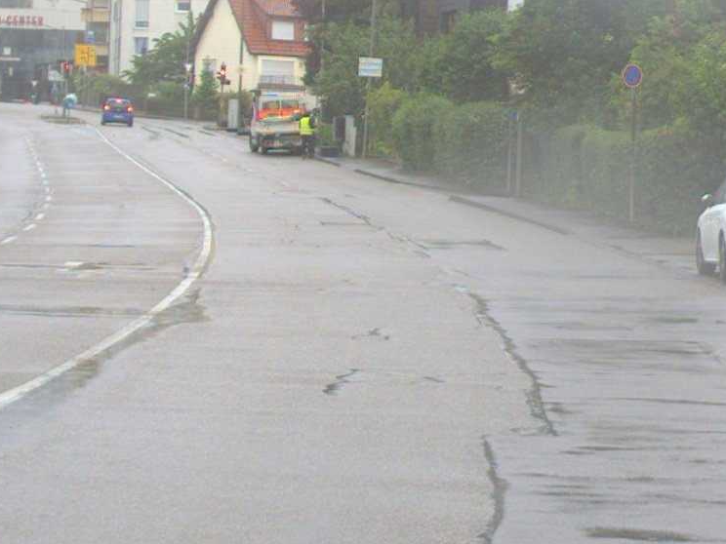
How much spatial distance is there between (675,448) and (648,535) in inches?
174

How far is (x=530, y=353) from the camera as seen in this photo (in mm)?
26842

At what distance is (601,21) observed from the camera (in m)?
77.8

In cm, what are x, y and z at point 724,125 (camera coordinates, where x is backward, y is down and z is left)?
(-6016, -262, -652)

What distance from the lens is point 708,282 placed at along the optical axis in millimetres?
40406

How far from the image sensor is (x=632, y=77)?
74917 millimetres

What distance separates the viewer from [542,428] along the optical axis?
19.9 m

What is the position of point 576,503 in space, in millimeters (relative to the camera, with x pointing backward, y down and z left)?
(-15568, 1071, -992)

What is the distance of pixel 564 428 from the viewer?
20.0m

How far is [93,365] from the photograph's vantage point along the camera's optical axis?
2425 centimetres

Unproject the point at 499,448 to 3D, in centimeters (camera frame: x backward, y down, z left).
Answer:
(-1837, 97, -75)

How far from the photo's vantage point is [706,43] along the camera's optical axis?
7450 cm

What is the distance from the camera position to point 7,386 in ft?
72.1
